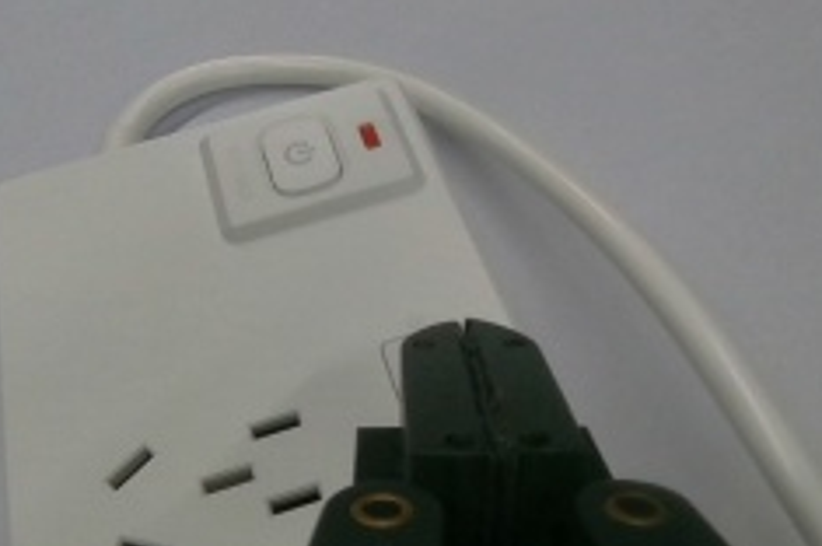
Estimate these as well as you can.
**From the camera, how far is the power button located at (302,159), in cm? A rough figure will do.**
approximately 14 cm

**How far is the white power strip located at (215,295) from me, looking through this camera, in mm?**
approximately 133 mm

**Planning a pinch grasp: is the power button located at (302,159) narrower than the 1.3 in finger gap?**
yes

